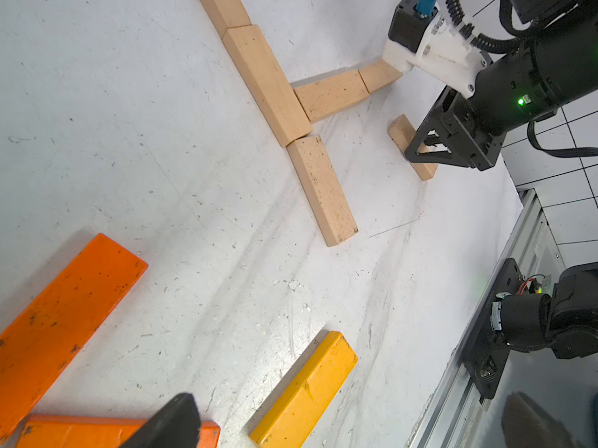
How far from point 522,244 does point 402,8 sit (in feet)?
1.395

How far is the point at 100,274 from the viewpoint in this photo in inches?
7.04

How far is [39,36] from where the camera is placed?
0.198 metres

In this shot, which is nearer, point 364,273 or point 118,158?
point 118,158

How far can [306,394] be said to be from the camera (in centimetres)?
22.3

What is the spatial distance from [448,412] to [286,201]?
27.5cm

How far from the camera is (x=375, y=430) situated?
0.268m

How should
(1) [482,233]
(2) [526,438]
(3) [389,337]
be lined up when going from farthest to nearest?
(1) [482,233], (3) [389,337], (2) [526,438]

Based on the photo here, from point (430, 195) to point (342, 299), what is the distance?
0.188 m

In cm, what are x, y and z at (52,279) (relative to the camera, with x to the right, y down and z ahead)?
(-12.4, 2.7, 18.1)

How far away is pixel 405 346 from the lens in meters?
0.305

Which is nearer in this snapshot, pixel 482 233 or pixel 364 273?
pixel 364 273

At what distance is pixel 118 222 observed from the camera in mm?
200

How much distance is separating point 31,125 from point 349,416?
27.8cm

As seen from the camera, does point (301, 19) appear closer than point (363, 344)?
No

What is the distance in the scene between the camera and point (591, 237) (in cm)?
51.9

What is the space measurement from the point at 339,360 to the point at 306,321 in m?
0.038

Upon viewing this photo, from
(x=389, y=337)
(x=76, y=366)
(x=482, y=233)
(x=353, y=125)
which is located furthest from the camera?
(x=482, y=233)

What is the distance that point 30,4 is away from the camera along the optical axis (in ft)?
0.654

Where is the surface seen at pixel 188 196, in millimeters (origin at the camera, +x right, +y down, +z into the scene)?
(-71, -17, 223)

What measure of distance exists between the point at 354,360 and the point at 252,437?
90 millimetres

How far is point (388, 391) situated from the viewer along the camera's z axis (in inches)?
11.17

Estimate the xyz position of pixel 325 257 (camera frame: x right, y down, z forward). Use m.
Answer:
(0.025, 0.028, 0.274)
